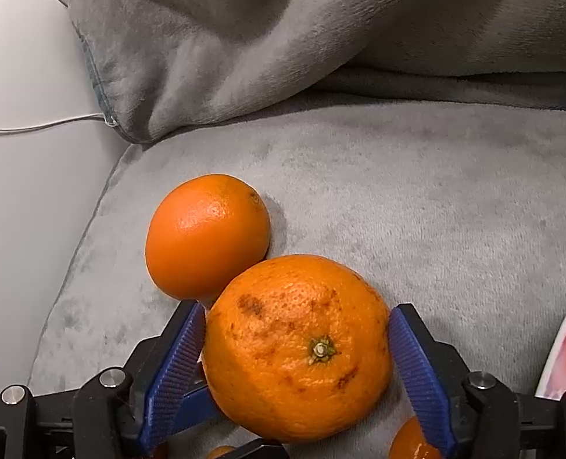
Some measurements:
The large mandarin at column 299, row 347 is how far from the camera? Approximately 10.7 centimeters
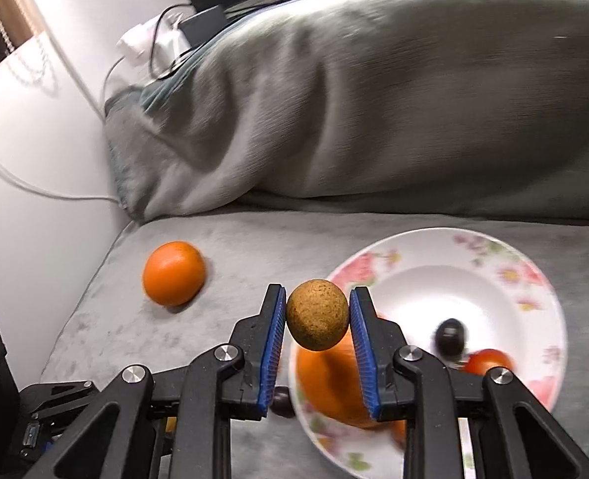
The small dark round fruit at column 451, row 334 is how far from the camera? Approximately 16.5 centimeters
